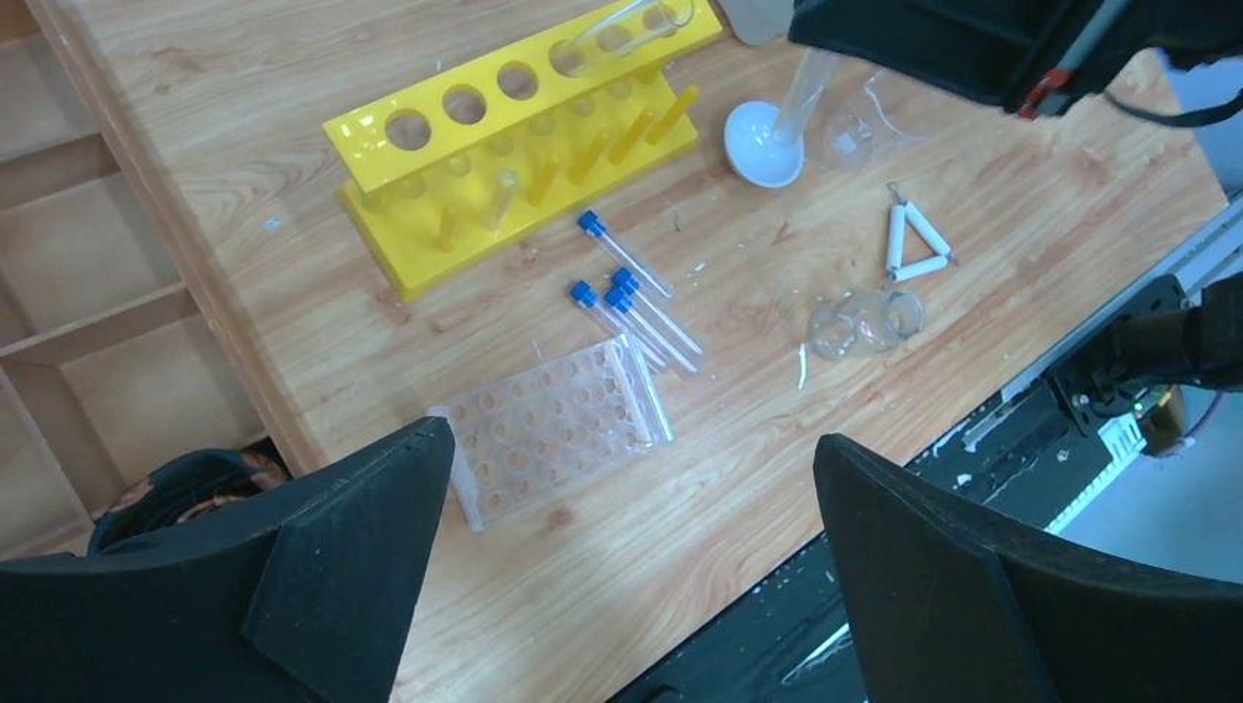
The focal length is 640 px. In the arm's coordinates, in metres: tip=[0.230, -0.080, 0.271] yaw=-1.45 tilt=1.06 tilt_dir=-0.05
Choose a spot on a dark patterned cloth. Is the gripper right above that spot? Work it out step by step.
Dark patterned cloth: at (208, 479)
Going straight down, the gripper lands at: (510, 449)
Offset right in the picture ~ -0.140 m
Offset up in the picture ~ -0.018 m
Picture right, in the arm's axes = (cos(yaw), sin(yaw)) = (cos(-1.45), sin(-1.45)) = (0.121, -0.993)
Picture up, in the arm's axes = (-sin(yaw), cos(yaw)) = (0.993, 0.121)
Move = offset right * picture right + offset up * picture up = -0.140 * (0.121, -0.993) + (-0.018) * (0.993, 0.121) = (-0.035, 0.137) m
Goal = tip + move = (0.230, -0.080) + (-0.035, 0.137) = (0.195, 0.057) m
Distance to move = sqrt((-0.035)**2 + 0.137**2) = 0.141 m
Lined up (within 0.02 m)? 0.141 >= 0.02, so no
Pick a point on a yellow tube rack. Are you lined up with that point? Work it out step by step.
Yellow tube rack: at (572, 138)
Going straight down, the gripper lands at: (510, 449)
Offset right in the picture ~ 0.029 m
Offset up in the picture ~ 0.205 m
Picture right, in the arm's axes = (cos(yaw), sin(yaw)) = (cos(-1.45), sin(-1.45)) = (0.121, -0.993)
Picture up, in the arm's axes = (-sin(yaw), cos(yaw)) = (0.993, 0.121)
Move = offset right * picture right + offset up * picture up = 0.029 * (0.121, -0.993) + 0.205 * (0.993, 0.121) = (0.207, -0.004) m
Goal = tip + move = (0.230, -0.080) + (0.207, -0.004) = (0.437, -0.084) m
Distance to move = sqrt(0.207**2 + (-0.004)**2) = 0.207 m
Lined up (within 0.02 m)? 0.207 >= 0.02, so no
